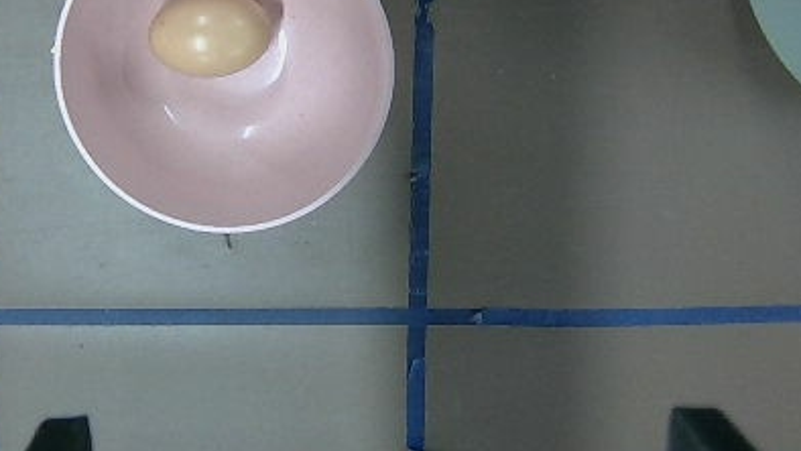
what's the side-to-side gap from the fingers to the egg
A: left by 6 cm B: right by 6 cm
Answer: A: left by 6 cm
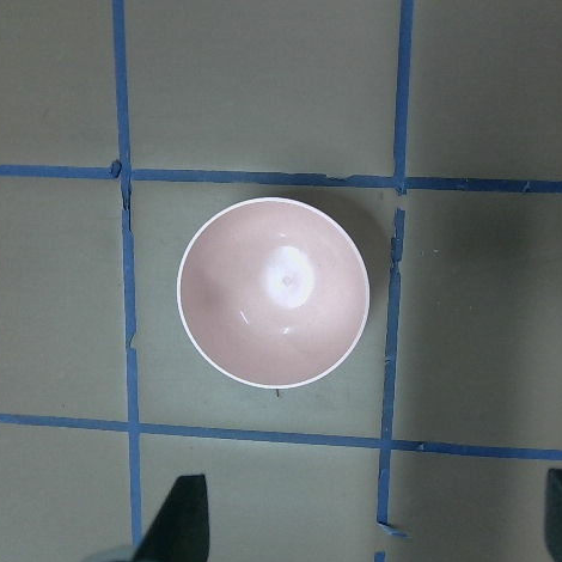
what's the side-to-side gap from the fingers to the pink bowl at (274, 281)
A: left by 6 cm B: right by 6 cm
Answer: A: left by 6 cm
